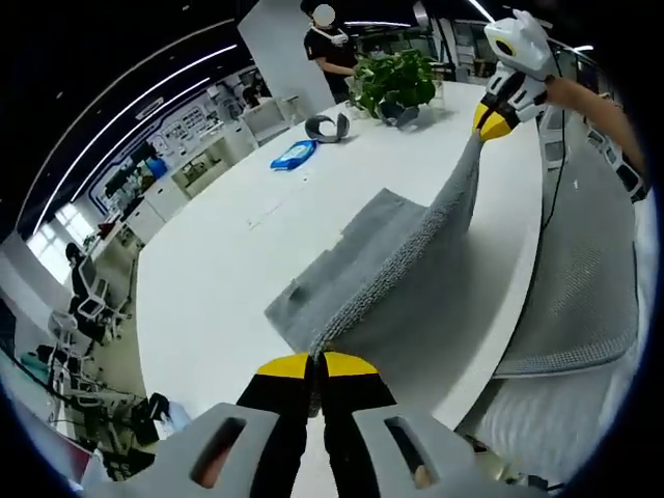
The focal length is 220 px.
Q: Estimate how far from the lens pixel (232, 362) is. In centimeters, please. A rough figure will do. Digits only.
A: 31
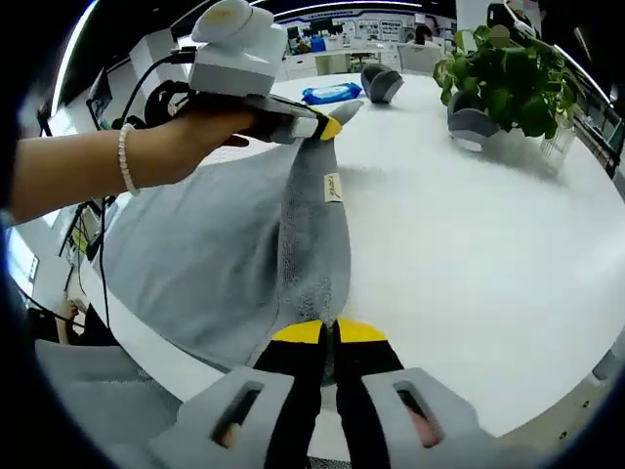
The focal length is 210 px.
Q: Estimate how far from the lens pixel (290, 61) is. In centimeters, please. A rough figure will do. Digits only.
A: 197
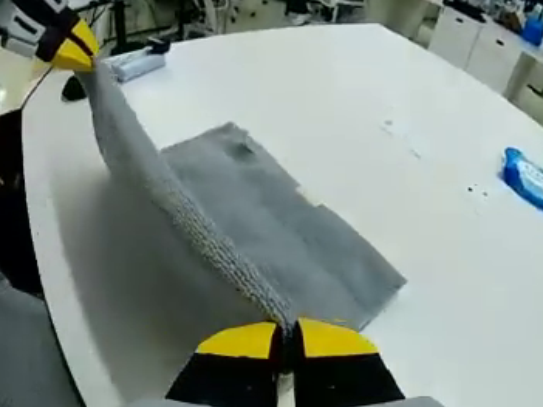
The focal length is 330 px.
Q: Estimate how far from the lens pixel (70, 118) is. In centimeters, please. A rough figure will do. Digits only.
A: 47
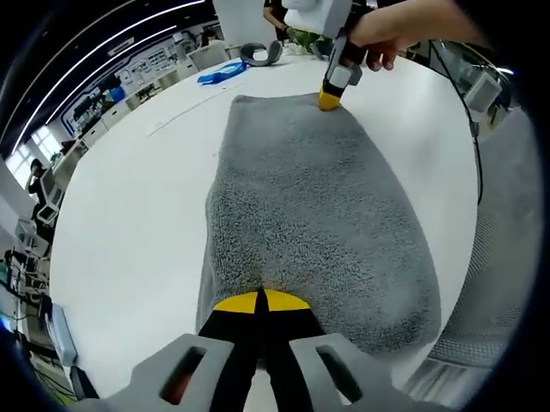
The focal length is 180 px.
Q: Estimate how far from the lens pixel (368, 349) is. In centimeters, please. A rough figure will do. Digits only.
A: 7
